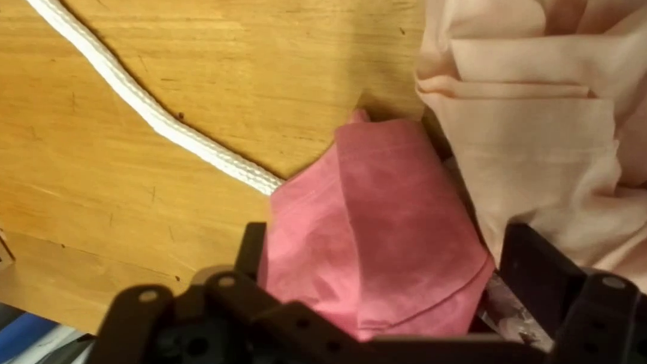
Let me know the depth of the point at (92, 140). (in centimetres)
32.1 cm.

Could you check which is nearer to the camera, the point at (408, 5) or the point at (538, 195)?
The point at (538, 195).

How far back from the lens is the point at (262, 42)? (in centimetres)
23.2 cm.

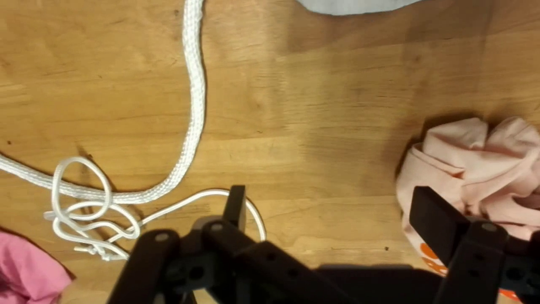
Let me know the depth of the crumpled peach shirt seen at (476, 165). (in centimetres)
25.8 cm.

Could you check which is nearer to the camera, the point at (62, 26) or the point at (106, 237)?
The point at (62, 26).

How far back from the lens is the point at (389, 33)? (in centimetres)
25.1 cm.

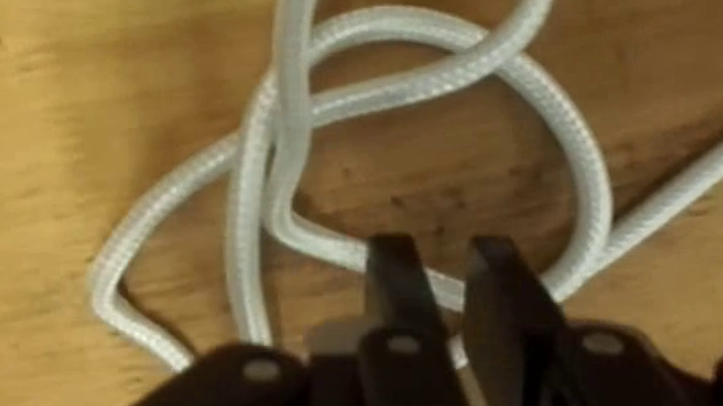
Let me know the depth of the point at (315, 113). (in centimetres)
20.3 cm.

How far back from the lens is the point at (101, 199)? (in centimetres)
21.4 cm.

